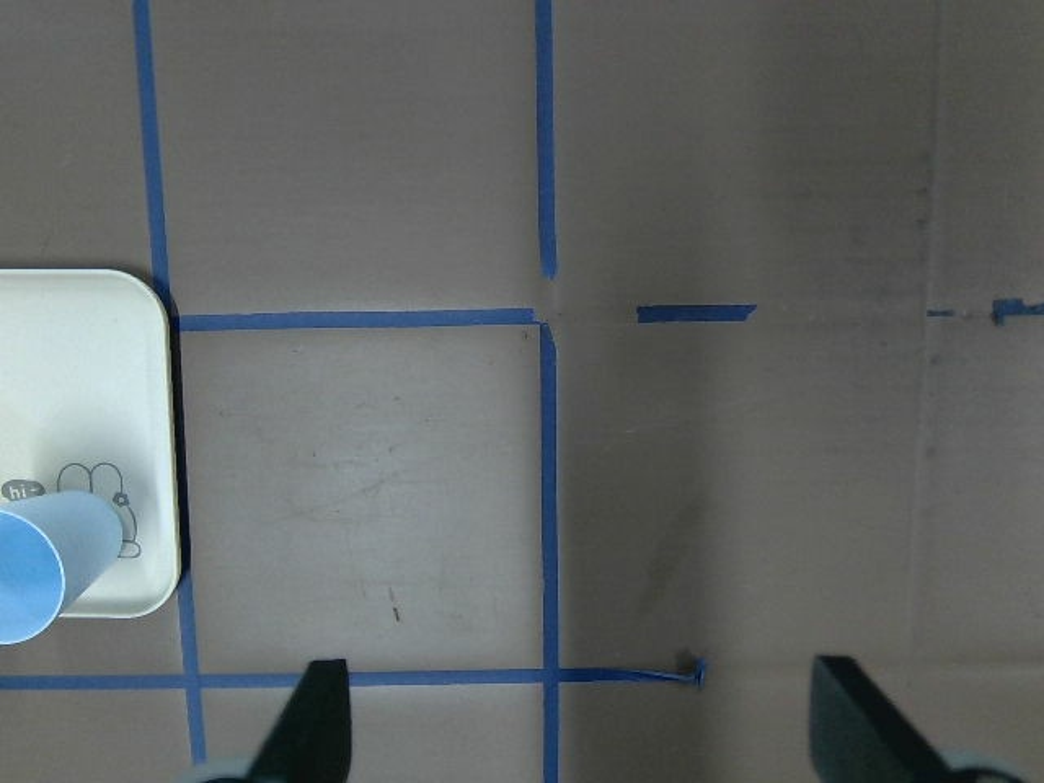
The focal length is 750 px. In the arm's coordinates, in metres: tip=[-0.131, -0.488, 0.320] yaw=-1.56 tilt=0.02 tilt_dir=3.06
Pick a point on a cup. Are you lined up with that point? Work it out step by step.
Cup: pixel (62, 537)
Where the gripper would land: (546, 418)
Error right in the picture ≈ -0.273 m
Error up in the picture ≈ -0.054 m
Picture right, in the arm's axes = (cos(yaw), sin(yaw)) = (cos(-1.56), sin(-1.56)) = (0.011, -1.000)
Picture up, in the arm's axes = (-sin(yaw), cos(yaw)) = (1.000, 0.011)
Move = error right × picture right + error up × picture up = -0.273 × (0.011, -1.000) + (-0.054) × (1.000, 0.011) = (-0.057, 0.272) m
New position = tip + move = (-0.131, -0.488) + (-0.057, 0.272) = (-0.188, -0.216) m
Distance to move = √((-0.057)² + 0.272²) = 0.278 m
Lined up (within 0.02 m)? 0.278 ≥ 0.02, so no
